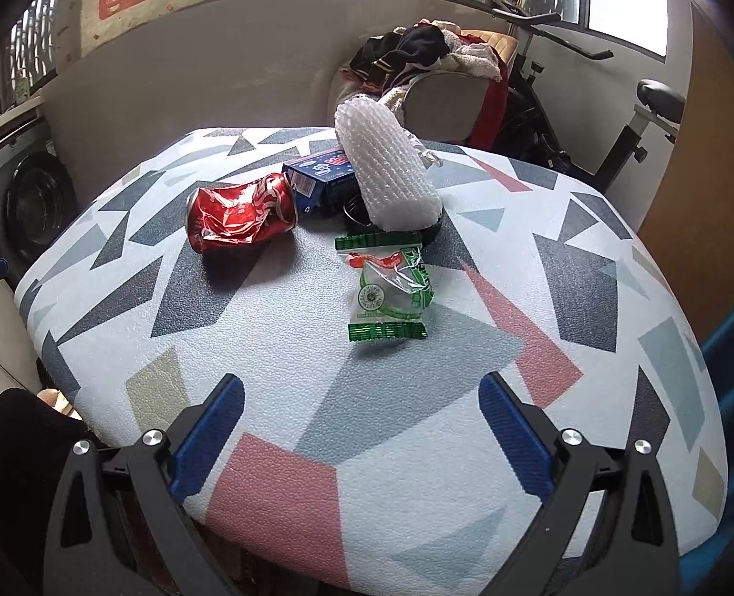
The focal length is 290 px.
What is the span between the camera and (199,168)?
1.290 feet

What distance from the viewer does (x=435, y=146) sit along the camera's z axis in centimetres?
44.8

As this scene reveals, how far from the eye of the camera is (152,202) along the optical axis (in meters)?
0.326

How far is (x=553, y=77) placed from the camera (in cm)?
83.7

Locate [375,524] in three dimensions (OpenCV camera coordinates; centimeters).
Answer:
(0.4, 11.0, 11.2)

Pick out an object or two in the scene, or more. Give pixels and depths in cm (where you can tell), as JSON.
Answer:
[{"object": "green candy wrapper", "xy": [387, 290], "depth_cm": 18.4}, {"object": "crushed red can", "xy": [241, 219], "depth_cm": 22.4}, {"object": "worktop", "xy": [410, 467], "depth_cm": 13.2}, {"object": "white foam net sleeve", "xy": [387, 171]}, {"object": "blue carton", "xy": [325, 181], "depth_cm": 25.2}]

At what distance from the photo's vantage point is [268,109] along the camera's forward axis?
1009 mm

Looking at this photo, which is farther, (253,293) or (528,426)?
(253,293)

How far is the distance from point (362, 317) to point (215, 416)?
0.112 m

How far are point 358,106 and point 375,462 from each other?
0.868ft

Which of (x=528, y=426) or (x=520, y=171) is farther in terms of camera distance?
(x=520, y=171)

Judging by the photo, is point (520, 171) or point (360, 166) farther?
point (520, 171)

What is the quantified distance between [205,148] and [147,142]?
839mm

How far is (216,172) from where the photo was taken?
374 mm

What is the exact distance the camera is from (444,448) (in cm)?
13.9

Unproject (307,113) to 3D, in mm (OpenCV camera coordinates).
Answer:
(-255, -804, 1081)

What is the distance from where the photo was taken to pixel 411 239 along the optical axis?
225 millimetres

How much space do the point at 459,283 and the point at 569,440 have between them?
0.168 metres
